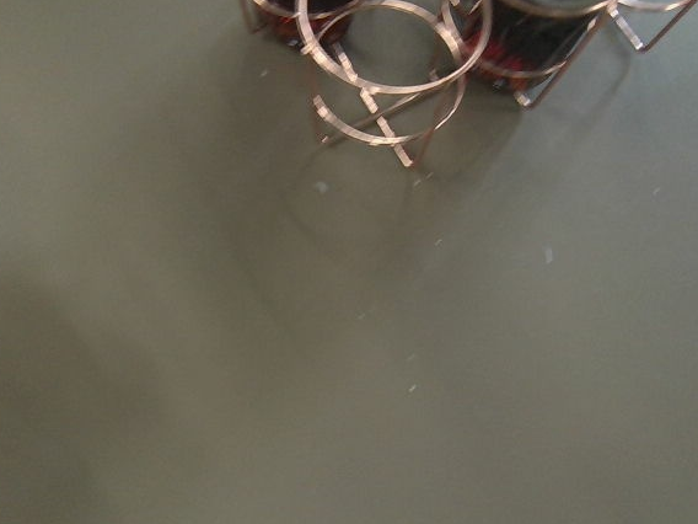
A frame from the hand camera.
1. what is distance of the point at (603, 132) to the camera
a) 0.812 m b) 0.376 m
b
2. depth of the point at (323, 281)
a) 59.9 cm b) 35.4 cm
b
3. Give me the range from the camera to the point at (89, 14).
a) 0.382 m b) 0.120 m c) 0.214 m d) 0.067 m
a
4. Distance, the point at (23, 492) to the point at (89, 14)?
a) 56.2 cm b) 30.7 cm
b
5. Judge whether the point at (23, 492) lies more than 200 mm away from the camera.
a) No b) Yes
b
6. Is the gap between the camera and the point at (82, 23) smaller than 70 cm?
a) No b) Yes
b
